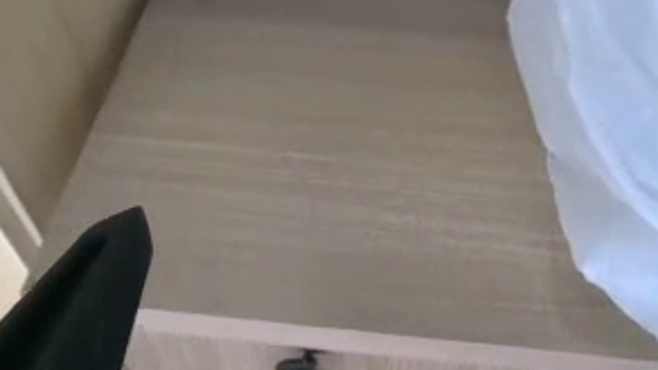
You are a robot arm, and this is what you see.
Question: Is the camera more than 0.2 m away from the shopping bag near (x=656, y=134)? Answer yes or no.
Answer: Yes

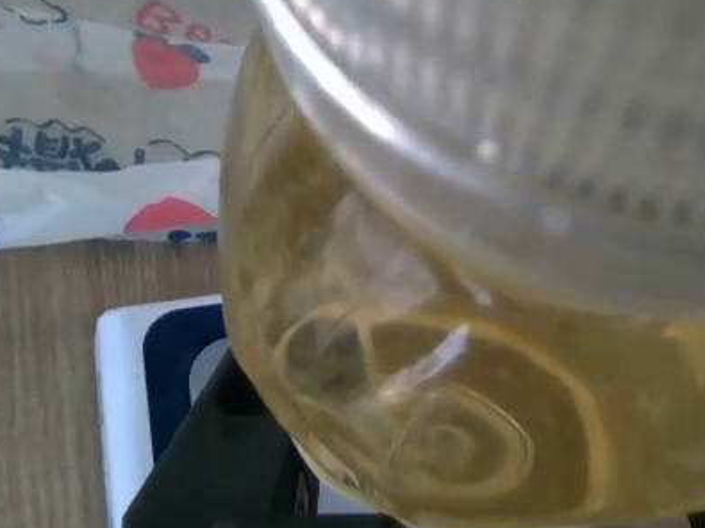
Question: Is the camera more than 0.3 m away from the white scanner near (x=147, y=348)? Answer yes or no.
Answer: No

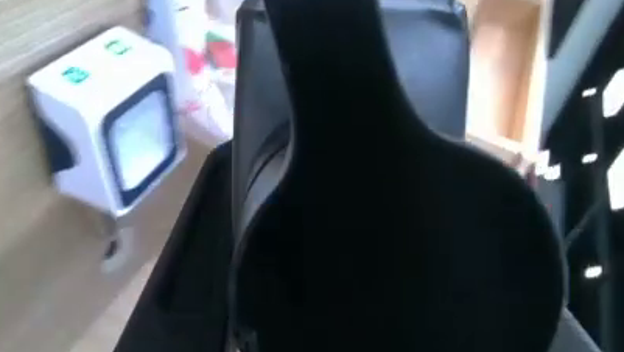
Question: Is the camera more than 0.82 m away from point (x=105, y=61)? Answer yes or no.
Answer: No

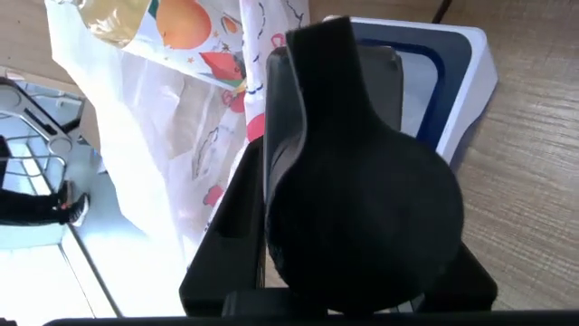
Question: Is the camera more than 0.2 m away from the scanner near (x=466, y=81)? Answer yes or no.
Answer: No

